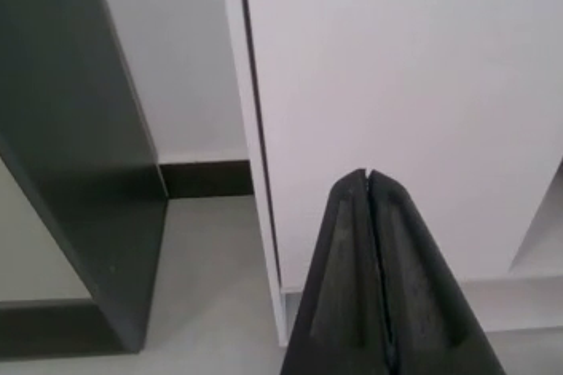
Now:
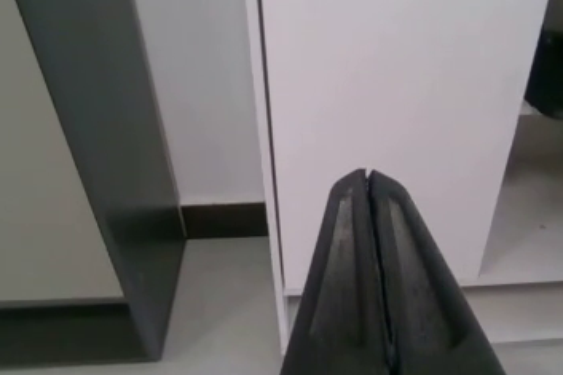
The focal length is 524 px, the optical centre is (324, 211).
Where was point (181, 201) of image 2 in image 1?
[159, 160]
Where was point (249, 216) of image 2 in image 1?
[238, 173]
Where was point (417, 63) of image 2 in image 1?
[463, 35]
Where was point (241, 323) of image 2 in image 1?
[233, 303]
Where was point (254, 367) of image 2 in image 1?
[248, 357]
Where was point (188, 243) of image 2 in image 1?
[171, 203]
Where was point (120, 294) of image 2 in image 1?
[85, 294]
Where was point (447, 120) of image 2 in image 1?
[495, 107]
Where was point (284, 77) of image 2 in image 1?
[277, 55]
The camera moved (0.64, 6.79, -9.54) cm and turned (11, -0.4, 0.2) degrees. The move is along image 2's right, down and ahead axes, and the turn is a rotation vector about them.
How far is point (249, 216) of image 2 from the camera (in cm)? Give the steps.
In image 1: (238, 173)
Lens distortion: small
With the camera's turn undone = (238, 173) rotated by (-11, 0.4, -0.2) degrees = (241, 274)
Shift in y = 274 − 216 = 58 px
Pixels from centre = 274 − 211 = 63 px
Depth = (focal length × move down − pixels from centre × move ahead) ÷ shift = (524 × 6.79 − 63 × (-9.54)) ÷ 58 = (3557.96 − (-601.02)) ÷ 58 = 4158.98 ÷ 58 = 71.7 cm
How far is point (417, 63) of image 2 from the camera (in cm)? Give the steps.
In image 1: (463, 35)
Lens distortion: small
With the camera's turn undone = (463, 35) rotated by (-11, 0.4, -0.2) degrees = (460, 141)
Shift in y = 141 − 63 = 78 px
Pixels from centre = 141 − 211 = -70 px
Depth = (focal length × move down − pixels from centre × move ahead) ÷ shift = (524 × 6.79 − (-70) × (-9.54)) ÷ 78 = (3557.96 − 667.8) ÷ 78 = 2890.16 ÷ 78 = 37.1 cm
